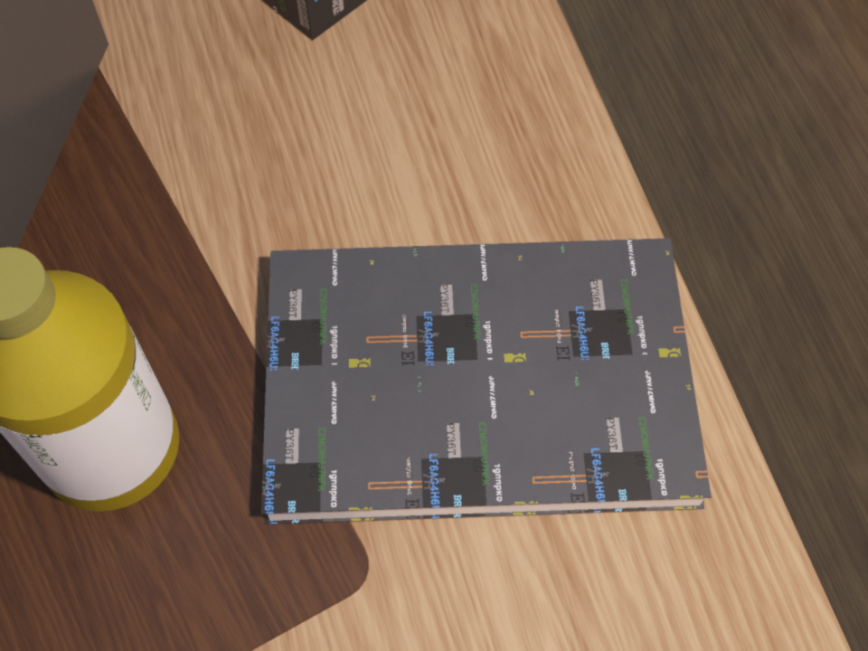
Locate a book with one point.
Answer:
(478,382)

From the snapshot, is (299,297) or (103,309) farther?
(299,297)

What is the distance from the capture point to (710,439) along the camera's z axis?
1.764 ft

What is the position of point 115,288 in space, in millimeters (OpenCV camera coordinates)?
(-160, -18, 574)

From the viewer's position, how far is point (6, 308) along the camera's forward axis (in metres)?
0.397

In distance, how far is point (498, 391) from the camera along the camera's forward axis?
53.0cm

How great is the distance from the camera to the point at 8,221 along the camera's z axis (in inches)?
22.48

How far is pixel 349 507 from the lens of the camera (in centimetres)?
50.4

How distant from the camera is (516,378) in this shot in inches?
20.99

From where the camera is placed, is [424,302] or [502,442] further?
[424,302]

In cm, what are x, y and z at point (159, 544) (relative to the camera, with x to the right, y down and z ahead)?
(-12.3, 9.8, 51.2)

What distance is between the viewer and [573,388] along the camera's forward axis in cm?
53.1

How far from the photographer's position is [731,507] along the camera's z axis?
0.522 metres

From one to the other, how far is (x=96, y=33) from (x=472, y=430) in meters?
0.313

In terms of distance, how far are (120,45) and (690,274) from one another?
1.528ft

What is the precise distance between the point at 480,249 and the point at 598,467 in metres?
0.126

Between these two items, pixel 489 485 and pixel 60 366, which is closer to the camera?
pixel 60 366

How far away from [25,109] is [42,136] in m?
0.025
